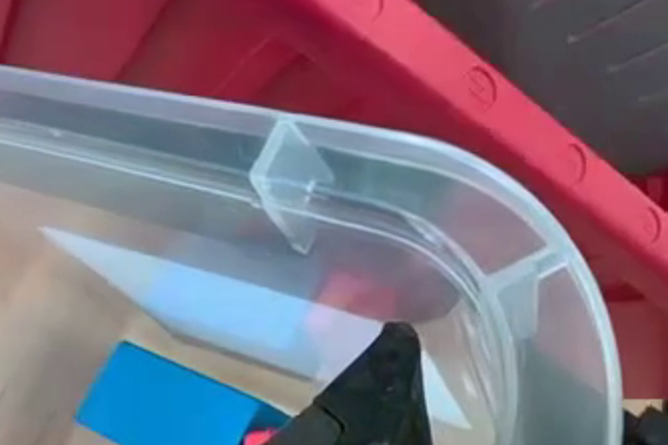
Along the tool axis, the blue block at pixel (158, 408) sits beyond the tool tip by 11 centimetres.
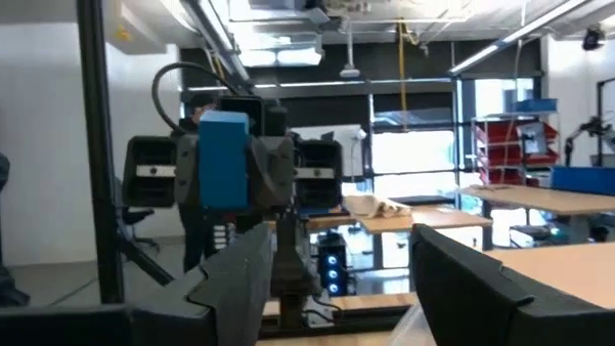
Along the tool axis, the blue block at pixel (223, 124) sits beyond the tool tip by 11 centimetres.
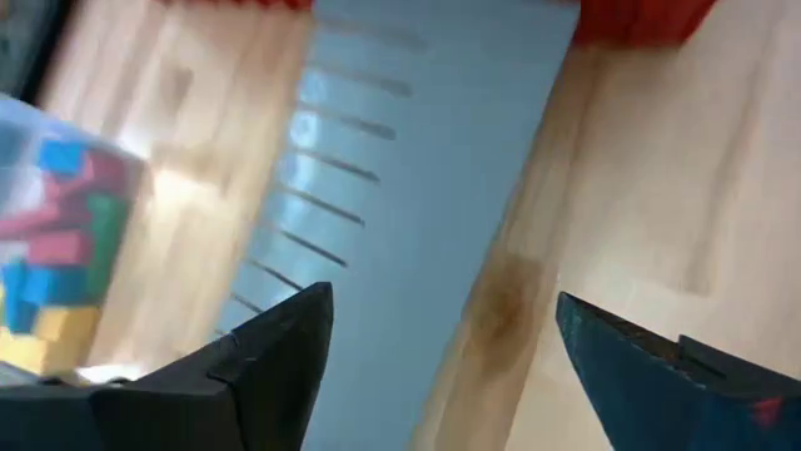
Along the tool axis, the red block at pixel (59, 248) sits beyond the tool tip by 22 centimetres.
